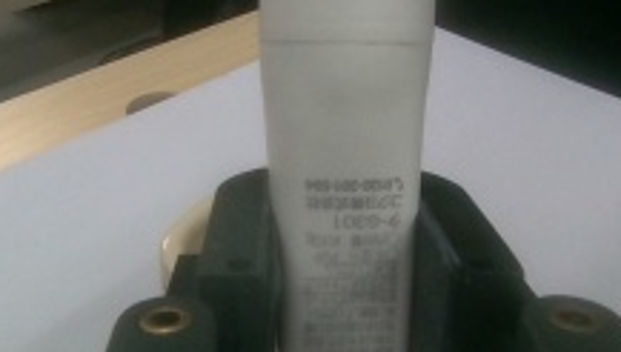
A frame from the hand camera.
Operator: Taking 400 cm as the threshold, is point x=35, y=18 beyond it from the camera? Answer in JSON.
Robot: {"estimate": false}
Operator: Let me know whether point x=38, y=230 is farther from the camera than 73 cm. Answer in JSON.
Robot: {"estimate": false}
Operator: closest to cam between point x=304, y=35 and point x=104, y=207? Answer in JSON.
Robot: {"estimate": "point x=304, y=35"}
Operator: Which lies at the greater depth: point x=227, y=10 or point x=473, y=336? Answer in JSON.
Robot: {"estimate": "point x=227, y=10"}
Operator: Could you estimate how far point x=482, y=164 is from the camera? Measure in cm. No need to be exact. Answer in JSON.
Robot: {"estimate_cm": 40}
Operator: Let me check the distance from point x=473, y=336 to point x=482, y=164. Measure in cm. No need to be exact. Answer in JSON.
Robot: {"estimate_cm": 34}
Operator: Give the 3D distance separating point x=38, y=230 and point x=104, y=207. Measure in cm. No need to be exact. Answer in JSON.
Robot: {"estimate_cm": 4}
